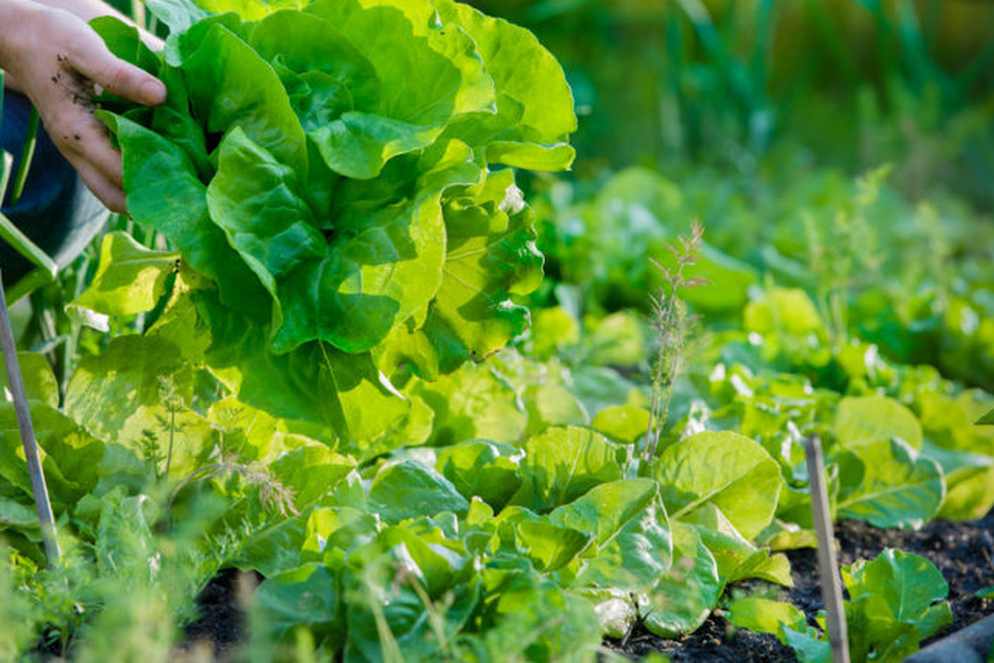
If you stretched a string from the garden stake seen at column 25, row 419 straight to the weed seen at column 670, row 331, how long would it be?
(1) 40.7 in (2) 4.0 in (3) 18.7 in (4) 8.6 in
3
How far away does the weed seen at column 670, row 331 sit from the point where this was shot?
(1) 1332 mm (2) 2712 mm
1
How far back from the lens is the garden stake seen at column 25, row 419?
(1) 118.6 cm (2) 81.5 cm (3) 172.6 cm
1
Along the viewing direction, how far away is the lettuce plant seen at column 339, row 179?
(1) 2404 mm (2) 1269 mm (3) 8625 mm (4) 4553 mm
2
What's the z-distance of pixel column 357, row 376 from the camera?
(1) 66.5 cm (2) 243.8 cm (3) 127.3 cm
3
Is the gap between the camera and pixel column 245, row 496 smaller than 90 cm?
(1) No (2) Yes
1
